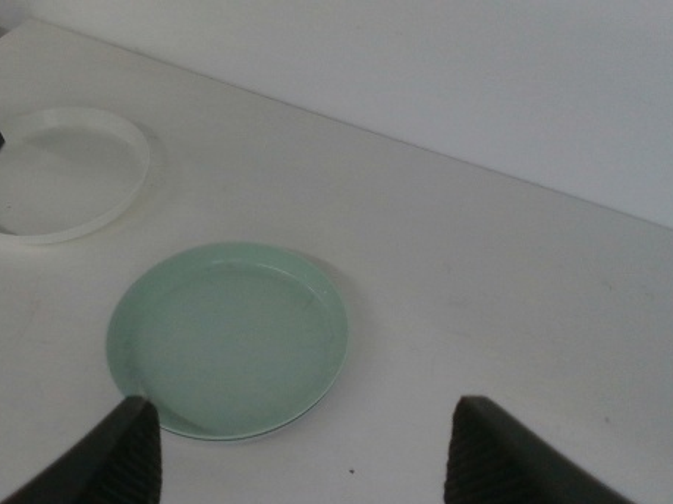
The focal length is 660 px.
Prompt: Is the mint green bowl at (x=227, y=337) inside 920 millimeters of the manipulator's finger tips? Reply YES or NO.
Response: YES

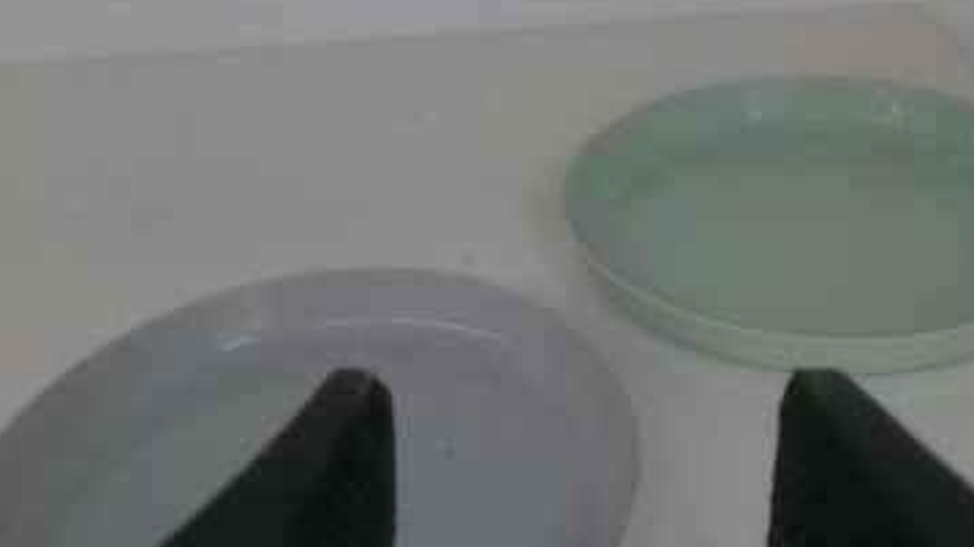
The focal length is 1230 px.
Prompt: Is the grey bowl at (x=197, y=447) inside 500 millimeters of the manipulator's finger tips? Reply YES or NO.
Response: YES

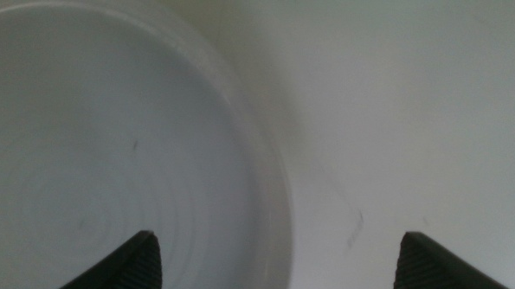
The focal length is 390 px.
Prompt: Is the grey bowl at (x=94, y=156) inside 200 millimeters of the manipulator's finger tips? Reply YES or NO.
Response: YES

